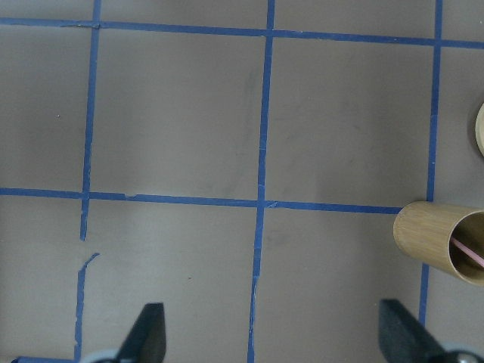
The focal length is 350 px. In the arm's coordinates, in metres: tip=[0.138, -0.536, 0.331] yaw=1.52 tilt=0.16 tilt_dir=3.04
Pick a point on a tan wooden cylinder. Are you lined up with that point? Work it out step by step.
Tan wooden cylinder: pixel (424, 226)
Where the gripper would land: (251, 234)
Error right in the image ≈ 0.203 m
Error up in the image ≈ 0.013 m
Image right, in the arm's axes = (cos(yaw), sin(yaw)) = (cos(1.52), sin(1.52)) = (0.051, 0.999)
Image up, in the arm's axes = (-sin(yaw), cos(yaw)) = (-0.999, 0.051)
Move = error right · image right + error up · image up = 0.203 · (0.051, 0.999) + 0.013 · (-0.999, 0.051) = (-0.003, 0.203) m
New position = tip + move = (0.138, -0.536) + (-0.003, 0.203) = (0.135, -0.333) m
Length of the move = √((-0.003)² + 0.203²) = 0.203 m
Lined up (within 0.02 m)? 0.203 ≥ 0.02, so no
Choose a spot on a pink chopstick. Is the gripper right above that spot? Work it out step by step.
Pink chopstick: pixel (466, 249)
Where the gripper would land: (251, 234)
Error right in the image ≈ 0.244 m
Error up in the image ≈ -0.014 m
Image right, in the arm's axes = (cos(yaw), sin(yaw)) = (cos(1.52), sin(1.52)) = (0.051, 0.999)
Image up, in the arm's axes = (-sin(yaw), cos(yaw)) = (-0.999, 0.051)
Move = error right · image right + error up · image up = 0.244 · (0.051, 0.999) + (-0.014) · (-0.999, 0.051) = (0.026, 0.243) m
New position = tip + move = (0.138, -0.536) + (0.026, 0.243) = (0.164, -0.293) m
Length of the move = √(0.026² + 0.243²) = 0.244 m
Lined up (within 0.02 m)? 0.244 ≥ 0.02, so no
